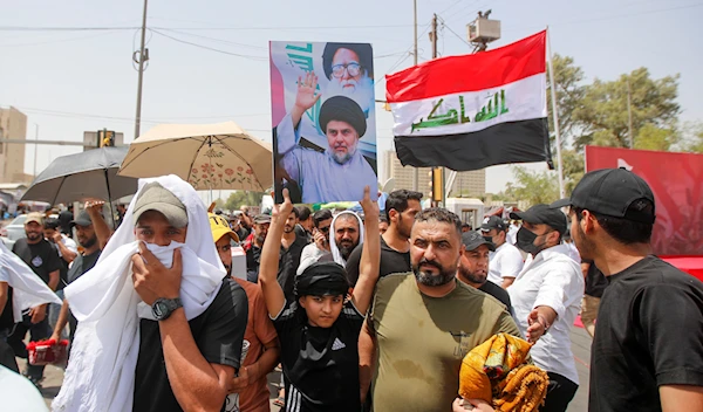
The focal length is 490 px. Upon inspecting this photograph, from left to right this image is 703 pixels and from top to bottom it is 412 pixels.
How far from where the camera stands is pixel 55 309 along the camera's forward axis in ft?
20.0

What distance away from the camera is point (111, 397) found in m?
1.83

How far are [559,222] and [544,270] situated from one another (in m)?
0.51

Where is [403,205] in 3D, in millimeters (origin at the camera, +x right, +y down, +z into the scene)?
(437, -5, 4137)

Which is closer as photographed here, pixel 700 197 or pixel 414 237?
pixel 414 237

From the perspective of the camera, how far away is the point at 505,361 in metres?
2.12

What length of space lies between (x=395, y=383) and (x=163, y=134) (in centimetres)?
358

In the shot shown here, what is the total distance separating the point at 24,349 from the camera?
5594 millimetres

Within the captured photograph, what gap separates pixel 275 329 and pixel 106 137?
34.3 ft

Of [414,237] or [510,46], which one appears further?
[510,46]

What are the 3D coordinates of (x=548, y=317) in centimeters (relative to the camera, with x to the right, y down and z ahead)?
(122, 69, 305)

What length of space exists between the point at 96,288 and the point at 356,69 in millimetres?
2112

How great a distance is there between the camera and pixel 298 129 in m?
3.23

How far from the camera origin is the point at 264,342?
2.73 m

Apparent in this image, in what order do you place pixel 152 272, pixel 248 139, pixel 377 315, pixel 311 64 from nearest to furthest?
pixel 152 272, pixel 377 315, pixel 311 64, pixel 248 139

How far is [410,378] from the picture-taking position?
2441mm

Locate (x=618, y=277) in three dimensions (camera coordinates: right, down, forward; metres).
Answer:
(0.99, 0.27, 1.83)

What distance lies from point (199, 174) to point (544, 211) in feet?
11.8

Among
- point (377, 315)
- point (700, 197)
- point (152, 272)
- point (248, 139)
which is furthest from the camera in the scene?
point (700, 197)

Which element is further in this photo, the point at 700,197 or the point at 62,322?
the point at 700,197

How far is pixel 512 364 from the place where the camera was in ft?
6.93

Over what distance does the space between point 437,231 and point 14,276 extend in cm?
320

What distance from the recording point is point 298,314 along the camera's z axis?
2805mm
